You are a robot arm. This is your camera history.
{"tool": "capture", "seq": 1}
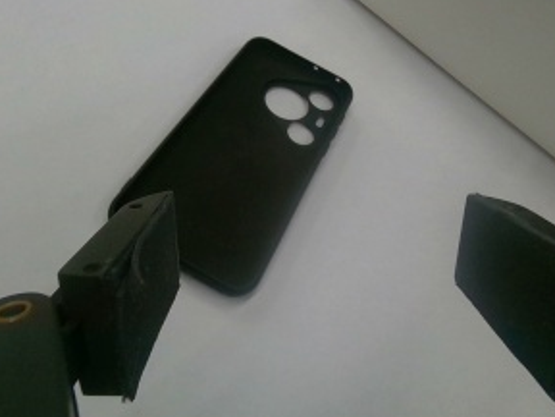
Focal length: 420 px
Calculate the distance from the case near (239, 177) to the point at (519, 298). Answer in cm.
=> 16.6 cm
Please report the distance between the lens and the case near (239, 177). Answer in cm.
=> 22.9 cm
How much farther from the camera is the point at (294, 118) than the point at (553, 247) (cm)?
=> 19.4 cm
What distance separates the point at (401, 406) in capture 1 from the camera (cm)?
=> 19.4 cm
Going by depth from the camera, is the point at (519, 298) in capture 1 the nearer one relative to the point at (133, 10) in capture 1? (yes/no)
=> yes
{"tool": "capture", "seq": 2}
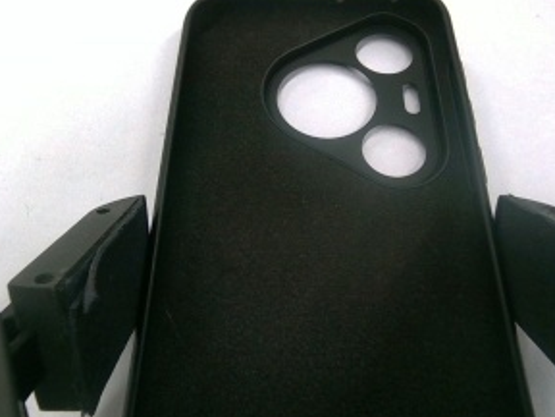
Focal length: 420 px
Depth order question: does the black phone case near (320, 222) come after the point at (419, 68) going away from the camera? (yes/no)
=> no
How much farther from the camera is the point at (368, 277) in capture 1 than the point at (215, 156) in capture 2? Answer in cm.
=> 12.6 cm
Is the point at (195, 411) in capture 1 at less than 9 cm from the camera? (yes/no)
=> no
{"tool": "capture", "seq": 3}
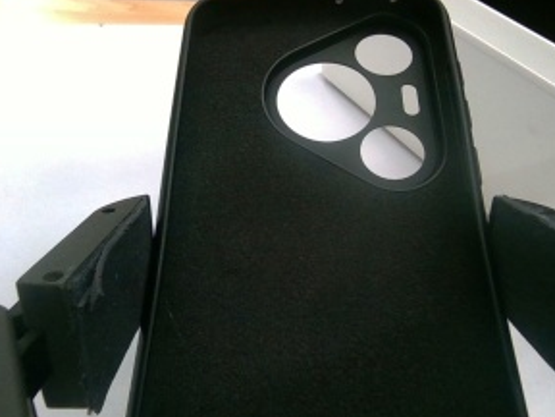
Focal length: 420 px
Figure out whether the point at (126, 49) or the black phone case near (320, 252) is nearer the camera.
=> the black phone case near (320, 252)
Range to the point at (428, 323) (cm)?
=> 8.3 cm
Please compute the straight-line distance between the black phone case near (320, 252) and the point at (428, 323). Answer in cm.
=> 2.6 cm
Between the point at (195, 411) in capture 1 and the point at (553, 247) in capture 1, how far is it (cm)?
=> 14.7 cm
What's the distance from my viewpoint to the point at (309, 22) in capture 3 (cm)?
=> 12.1 cm
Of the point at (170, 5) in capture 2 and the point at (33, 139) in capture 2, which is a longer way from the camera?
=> the point at (170, 5) in capture 2
